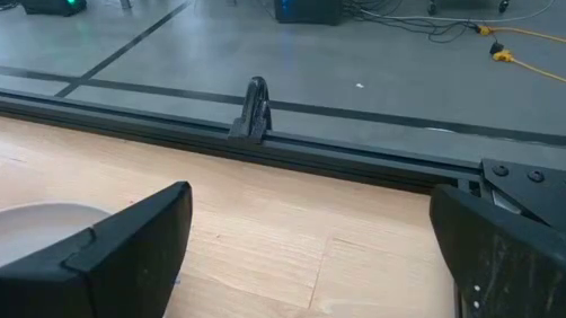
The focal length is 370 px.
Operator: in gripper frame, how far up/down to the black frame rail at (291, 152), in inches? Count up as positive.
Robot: -1.7
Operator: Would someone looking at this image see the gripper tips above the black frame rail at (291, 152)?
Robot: no
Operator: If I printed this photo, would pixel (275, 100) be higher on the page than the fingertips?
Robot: yes
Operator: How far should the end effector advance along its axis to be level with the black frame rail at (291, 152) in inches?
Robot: 6.3
